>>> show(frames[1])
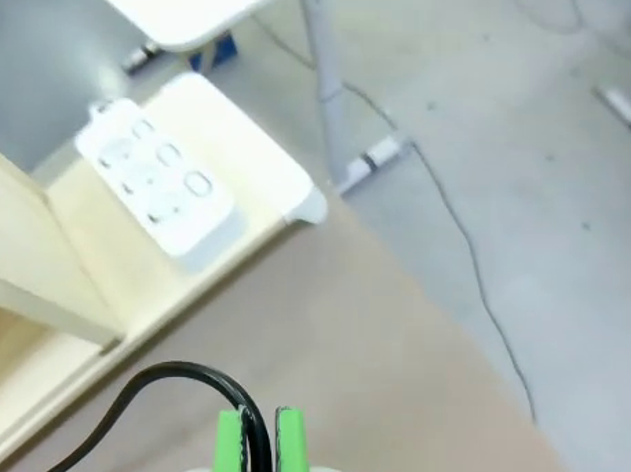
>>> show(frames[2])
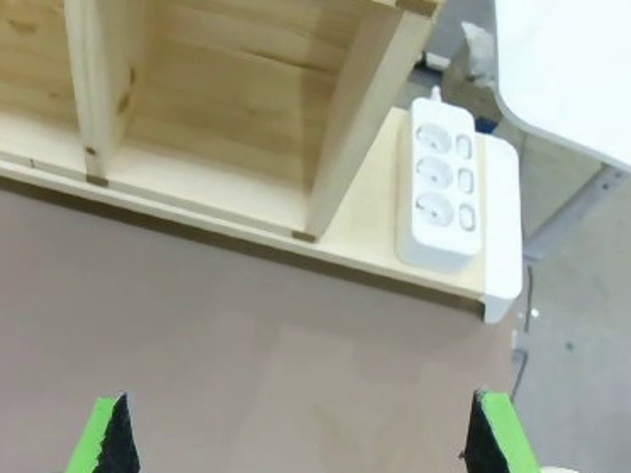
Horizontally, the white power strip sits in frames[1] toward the left.
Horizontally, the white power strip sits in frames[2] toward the right.
